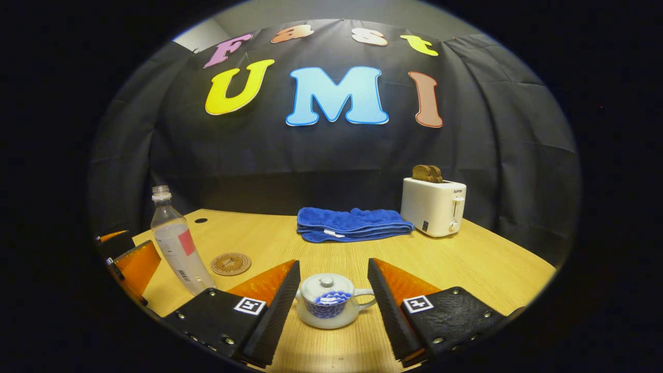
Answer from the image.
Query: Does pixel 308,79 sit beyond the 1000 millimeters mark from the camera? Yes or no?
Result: no
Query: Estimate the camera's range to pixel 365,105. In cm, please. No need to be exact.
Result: about 58 centimeters
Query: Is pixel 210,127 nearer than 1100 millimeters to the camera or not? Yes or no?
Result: yes
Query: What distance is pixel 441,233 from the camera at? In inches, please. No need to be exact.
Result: about 15 inches
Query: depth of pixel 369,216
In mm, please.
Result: about 543 millimeters
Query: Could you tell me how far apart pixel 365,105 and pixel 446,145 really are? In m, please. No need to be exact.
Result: about 0.43 meters
